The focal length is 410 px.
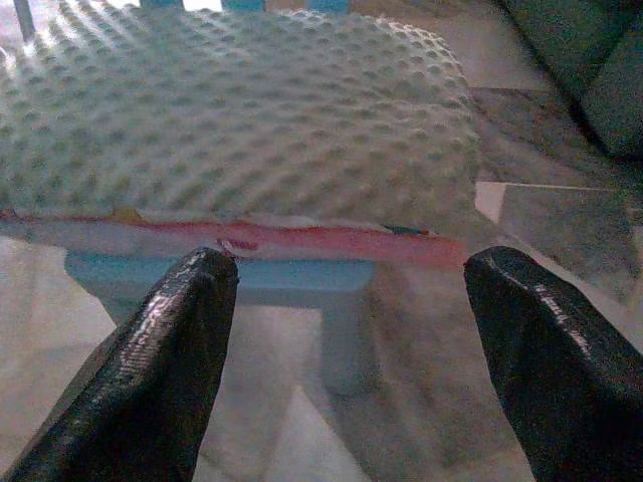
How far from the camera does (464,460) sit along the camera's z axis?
540 millimetres

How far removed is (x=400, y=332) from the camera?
2.084 ft

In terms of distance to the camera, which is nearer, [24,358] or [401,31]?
[401,31]

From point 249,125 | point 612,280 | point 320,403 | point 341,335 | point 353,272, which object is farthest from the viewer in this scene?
point 612,280

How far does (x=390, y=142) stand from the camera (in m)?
0.264

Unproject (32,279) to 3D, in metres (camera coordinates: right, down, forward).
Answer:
(-0.509, 0.070, 0.713)

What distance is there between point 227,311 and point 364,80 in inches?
9.66

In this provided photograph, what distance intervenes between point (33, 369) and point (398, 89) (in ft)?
2.211

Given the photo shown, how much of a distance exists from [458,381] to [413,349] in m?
0.076

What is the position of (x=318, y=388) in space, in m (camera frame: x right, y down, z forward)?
(-0.004, 0.217, 0.594)

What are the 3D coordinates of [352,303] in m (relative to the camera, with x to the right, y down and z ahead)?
(0.027, 0.057, 0.364)

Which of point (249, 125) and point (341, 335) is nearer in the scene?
point (249, 125)

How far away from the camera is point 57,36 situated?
1.072 ft

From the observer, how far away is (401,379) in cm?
59.8

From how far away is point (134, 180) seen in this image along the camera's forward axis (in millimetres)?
271

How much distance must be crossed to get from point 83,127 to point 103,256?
11.5 centimetres

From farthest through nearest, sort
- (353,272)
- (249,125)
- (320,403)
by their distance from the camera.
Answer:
(320,403), (353,272), (249,125)

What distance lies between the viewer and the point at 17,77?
298mm

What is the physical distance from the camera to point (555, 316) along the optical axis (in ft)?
0.221

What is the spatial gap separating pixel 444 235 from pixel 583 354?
0.212m

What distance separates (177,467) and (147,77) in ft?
0.966

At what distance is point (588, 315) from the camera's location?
0.067 meters

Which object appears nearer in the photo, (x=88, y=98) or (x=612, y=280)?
(x=88, y=98)
